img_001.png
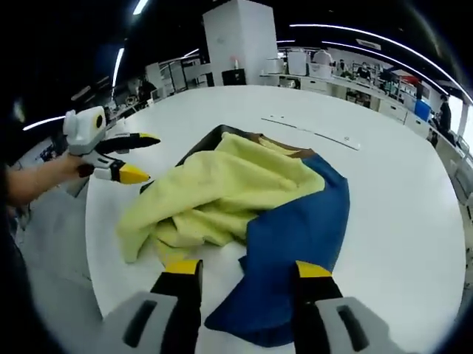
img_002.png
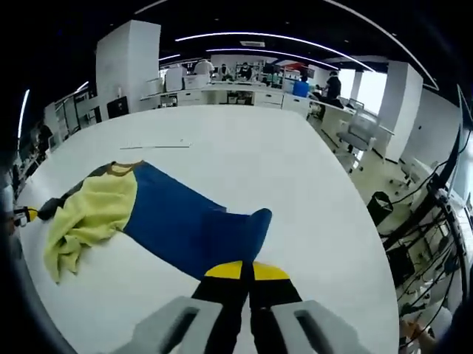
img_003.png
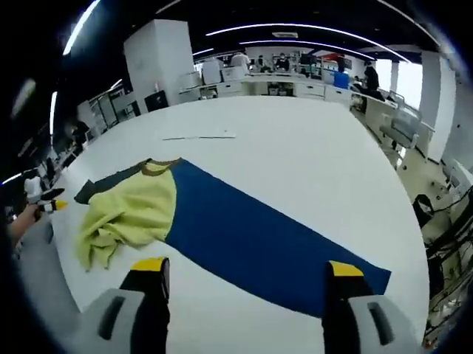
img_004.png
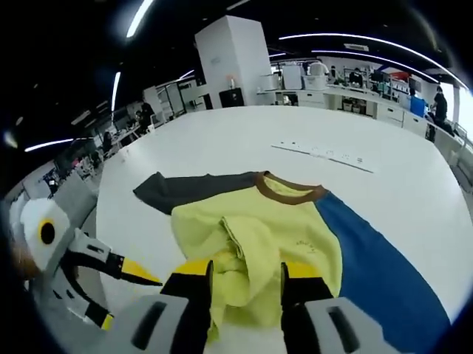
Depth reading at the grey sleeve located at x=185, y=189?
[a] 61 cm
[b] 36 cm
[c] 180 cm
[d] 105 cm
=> [b]
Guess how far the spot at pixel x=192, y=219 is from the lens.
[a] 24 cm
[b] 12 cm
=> [a]
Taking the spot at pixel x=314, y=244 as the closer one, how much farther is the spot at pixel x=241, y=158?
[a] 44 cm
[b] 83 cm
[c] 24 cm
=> [c]
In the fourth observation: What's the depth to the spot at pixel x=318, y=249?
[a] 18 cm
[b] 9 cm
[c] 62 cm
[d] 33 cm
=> [a]
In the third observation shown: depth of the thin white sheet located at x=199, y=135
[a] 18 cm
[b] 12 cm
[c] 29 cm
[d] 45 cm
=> [d]
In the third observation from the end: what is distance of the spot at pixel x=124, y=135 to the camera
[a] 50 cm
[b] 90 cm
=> [a]
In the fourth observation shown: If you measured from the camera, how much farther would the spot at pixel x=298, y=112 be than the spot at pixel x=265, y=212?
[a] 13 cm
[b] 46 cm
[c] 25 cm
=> [b]
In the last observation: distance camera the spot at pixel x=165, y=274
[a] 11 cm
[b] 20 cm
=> [b]
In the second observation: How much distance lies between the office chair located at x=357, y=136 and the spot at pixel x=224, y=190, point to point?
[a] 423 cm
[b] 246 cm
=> [b]
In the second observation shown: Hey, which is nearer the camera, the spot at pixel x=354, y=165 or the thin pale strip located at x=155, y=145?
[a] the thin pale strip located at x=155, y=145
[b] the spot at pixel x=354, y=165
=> [a]
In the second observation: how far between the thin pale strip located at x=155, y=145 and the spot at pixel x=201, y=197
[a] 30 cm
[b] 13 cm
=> [a]
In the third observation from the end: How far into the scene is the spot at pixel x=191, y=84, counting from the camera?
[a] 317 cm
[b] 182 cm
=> [b]
